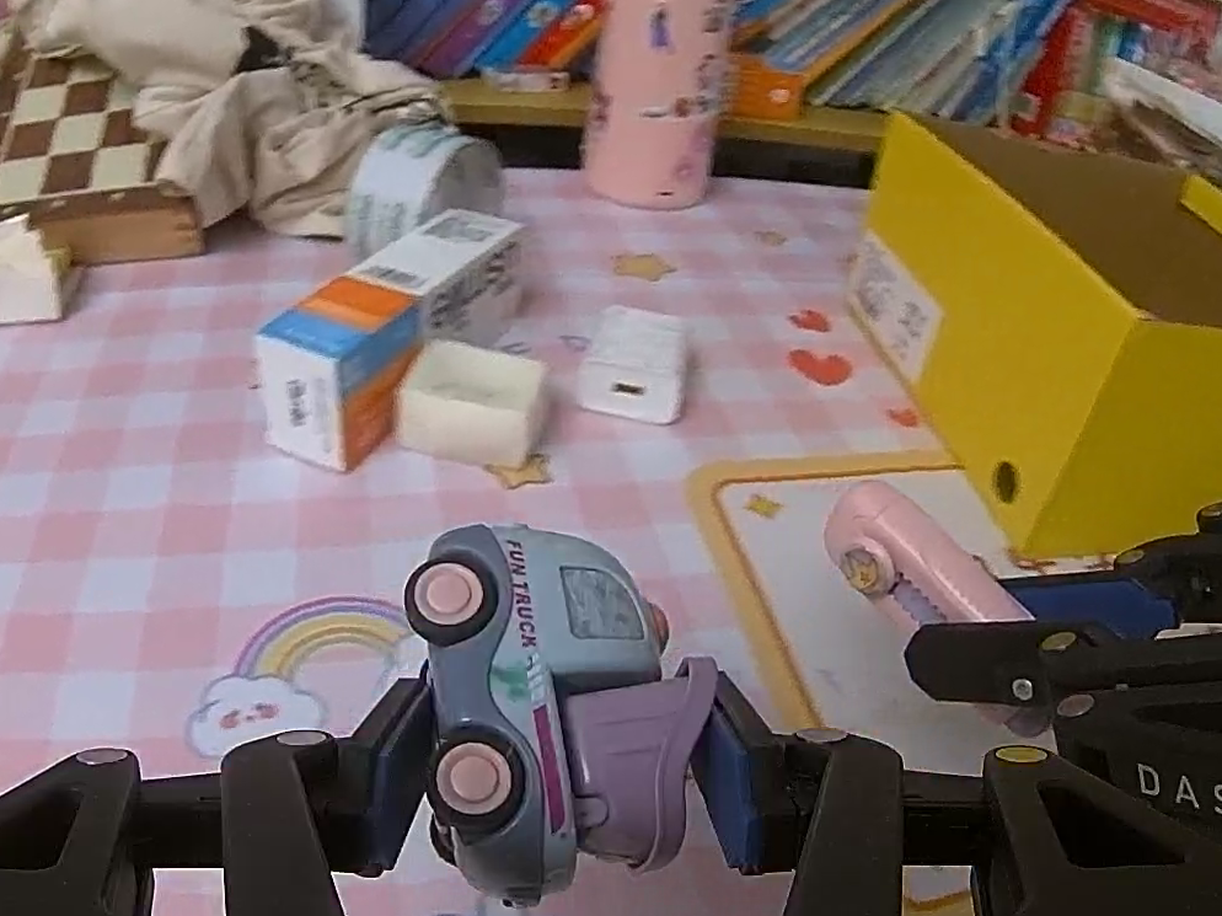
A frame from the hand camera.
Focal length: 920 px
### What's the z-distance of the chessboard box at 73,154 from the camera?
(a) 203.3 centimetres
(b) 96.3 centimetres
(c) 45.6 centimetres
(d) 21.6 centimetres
c

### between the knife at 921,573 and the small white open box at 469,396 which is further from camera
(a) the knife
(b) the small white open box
b

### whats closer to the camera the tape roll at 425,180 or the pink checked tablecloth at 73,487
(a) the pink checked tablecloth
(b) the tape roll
a

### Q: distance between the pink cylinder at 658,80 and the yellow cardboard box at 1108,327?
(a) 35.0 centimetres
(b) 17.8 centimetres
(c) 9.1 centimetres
a

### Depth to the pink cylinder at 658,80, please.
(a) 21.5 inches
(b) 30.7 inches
a

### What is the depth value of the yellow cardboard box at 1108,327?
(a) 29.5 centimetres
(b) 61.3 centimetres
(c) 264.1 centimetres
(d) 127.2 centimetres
a

